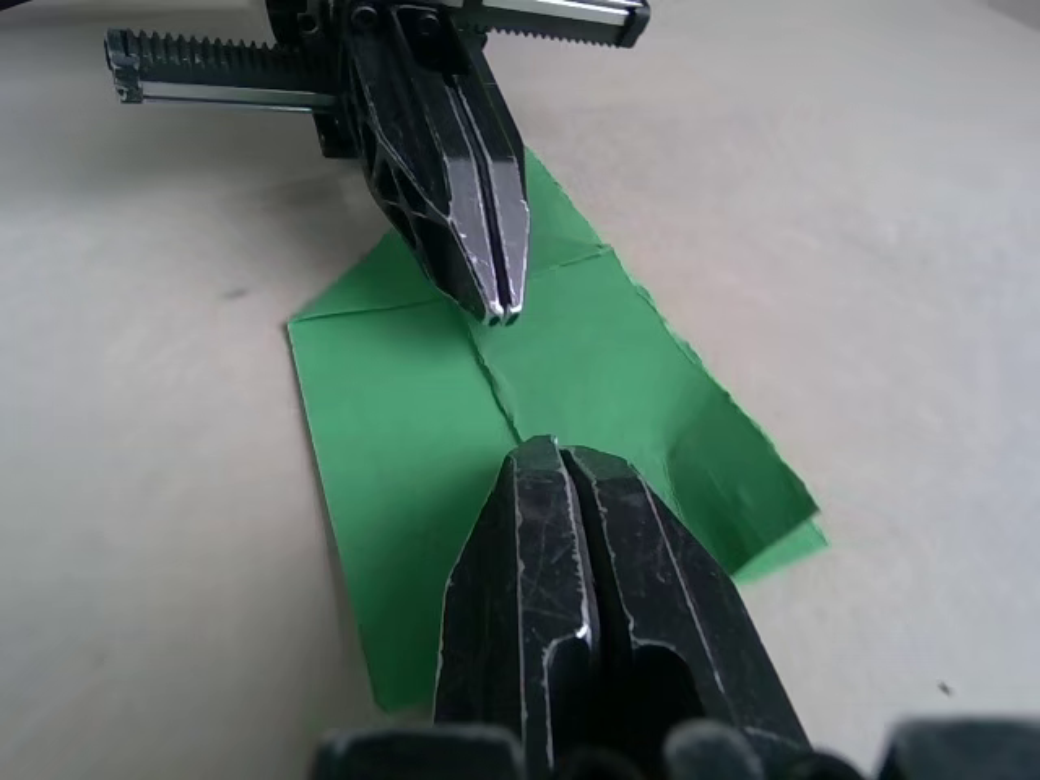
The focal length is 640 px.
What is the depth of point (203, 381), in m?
0.124
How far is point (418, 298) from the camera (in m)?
0.140
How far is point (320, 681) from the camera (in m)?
0.089
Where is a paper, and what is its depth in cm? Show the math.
Position in the image: (420, 397)
Endpoints: (323, 486), (688, 348)
Size in pixels = √((688 - 323)² + (486 - 348)²) = 390 px
Physical size ≈ 7.8 cm
Distance = focal length × physical size / size in pixels = 640 × 7.8 / 390 = 12.8 cm
